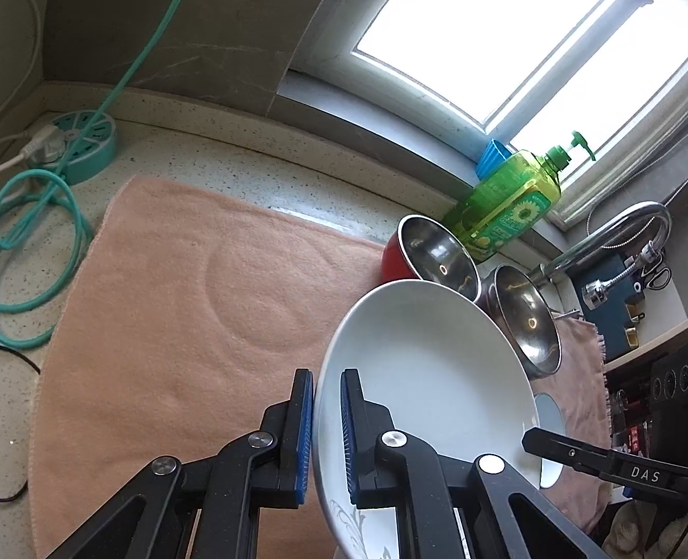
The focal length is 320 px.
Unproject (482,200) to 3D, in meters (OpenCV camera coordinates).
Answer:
(0.202, -0.116, 0.419)

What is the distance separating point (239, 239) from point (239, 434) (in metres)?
0.160

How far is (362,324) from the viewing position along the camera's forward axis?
5.87 inches

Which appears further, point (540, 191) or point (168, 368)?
point (540, 191)

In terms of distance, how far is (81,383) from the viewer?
13.9cm

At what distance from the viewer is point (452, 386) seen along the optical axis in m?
0.185

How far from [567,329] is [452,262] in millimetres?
398

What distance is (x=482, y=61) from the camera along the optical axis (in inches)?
15.96

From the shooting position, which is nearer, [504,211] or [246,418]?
[246,418]

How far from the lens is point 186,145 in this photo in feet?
1.081

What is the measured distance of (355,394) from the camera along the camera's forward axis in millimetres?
99

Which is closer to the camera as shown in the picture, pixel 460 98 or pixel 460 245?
pixel 460 245

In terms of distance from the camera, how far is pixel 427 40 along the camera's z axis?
0.384 meters

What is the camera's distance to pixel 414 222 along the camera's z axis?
1.041 feet

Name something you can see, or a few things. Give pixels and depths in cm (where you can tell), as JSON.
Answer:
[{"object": "teal power strip", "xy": [81, 149], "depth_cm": 22.1}, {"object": "tap", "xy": [610, 239]}, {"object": "peach mat", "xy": [190, 326], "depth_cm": 20.1}, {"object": "large white plate", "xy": [428, 381], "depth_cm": 17.7}, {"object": "green soap bottle", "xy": [512, 197], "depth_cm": 37.3}]

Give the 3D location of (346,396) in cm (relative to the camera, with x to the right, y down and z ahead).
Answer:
(0.1, 3.9, 10.0)

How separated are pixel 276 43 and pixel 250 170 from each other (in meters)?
0.161

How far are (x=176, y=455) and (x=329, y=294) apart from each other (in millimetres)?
181
